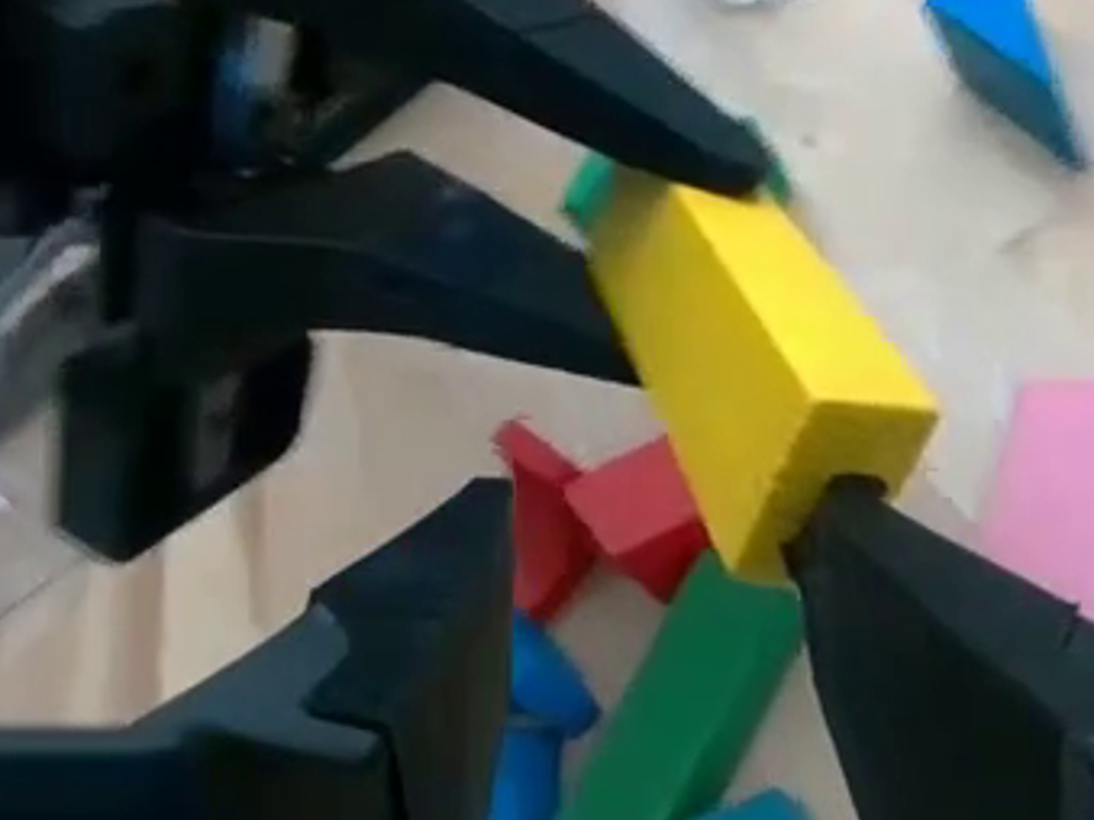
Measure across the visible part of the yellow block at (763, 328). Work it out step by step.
Actual span ≈ 2.6 cm
Edge pixels: (659, 410), (835, 273)
Apparent span = √((835 - 659)² + (410 - 273)²) = 223 px
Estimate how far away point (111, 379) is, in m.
0.166
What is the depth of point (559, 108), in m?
0.136
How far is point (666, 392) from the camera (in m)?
0.127
